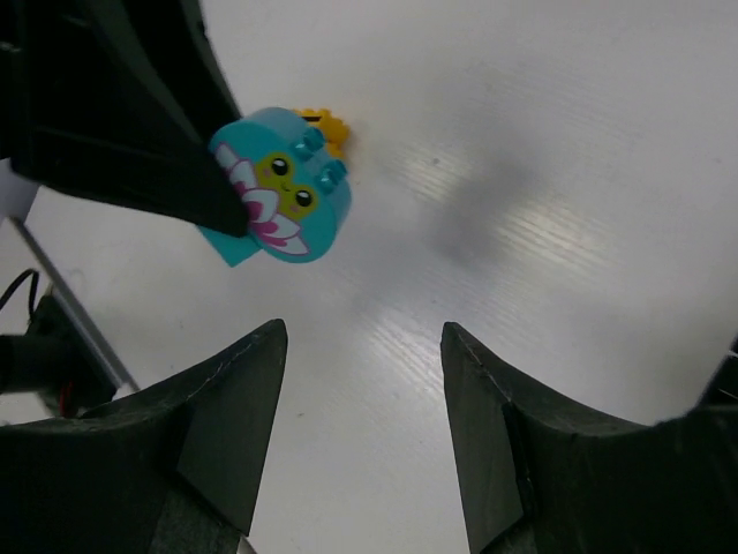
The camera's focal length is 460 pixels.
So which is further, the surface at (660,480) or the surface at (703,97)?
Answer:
the surface at (703,97)
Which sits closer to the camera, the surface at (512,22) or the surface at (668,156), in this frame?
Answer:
the surface at (668,156)
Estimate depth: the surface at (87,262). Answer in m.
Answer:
0.536 meters
